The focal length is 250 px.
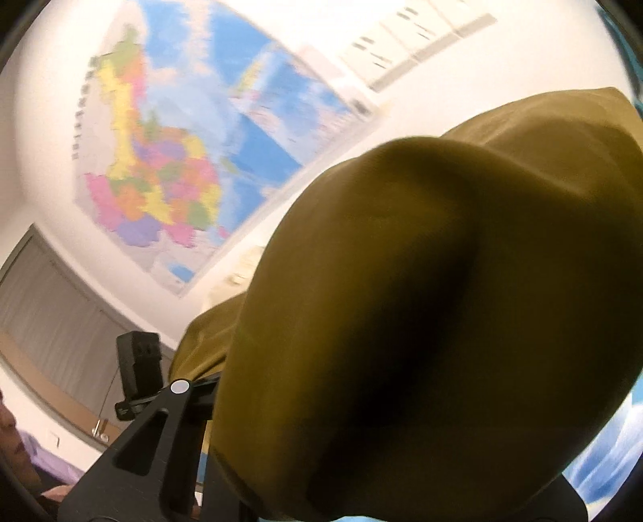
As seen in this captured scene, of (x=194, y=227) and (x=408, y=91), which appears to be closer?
(x=408, y=91)

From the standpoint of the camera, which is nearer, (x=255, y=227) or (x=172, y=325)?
(x=255, y=227)

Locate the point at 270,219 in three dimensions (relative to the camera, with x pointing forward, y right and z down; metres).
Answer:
(0.499, -0.103, -0.087)

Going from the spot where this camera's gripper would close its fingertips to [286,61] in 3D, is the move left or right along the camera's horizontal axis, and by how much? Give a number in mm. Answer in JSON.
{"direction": "left", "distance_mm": 51}

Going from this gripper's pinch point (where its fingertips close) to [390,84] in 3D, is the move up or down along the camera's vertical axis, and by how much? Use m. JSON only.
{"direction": "up", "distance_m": 0.315}

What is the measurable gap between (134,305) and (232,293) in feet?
3.174

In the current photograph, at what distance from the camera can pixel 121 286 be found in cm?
92.6

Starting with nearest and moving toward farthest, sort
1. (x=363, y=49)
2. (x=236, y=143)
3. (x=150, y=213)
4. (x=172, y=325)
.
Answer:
(x=363, y=49) < (x=236, y=143) < (x=150, y=213) < (x=172, y=325)

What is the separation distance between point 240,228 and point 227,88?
300mm

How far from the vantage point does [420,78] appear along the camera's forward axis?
290mm

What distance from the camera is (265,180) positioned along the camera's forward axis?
436mm

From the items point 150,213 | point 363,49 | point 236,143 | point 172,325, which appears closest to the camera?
point 363,49

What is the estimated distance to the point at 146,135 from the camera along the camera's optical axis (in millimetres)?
385

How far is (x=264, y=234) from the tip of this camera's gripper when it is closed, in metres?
0.429

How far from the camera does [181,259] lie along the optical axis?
25.83 inches

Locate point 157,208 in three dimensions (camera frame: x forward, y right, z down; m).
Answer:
(0.532, -0.420, -0.138)

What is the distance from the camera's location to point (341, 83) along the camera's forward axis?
303 millimetres

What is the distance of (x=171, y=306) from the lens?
0.890 m

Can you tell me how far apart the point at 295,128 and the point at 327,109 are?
0.061 meters

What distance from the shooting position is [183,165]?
0.431 meters

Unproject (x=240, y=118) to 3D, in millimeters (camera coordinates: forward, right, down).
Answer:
(354, -134, -242)

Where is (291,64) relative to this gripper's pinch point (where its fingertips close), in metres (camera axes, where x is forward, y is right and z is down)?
(0.153, -0.044, -0.329)

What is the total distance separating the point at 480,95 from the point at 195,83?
47.8 centimetres

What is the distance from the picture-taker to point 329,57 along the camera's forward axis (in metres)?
0.273

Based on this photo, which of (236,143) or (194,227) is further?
(194,227)

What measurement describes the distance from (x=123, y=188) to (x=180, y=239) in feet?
0.761

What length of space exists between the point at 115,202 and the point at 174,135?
1.214 feet
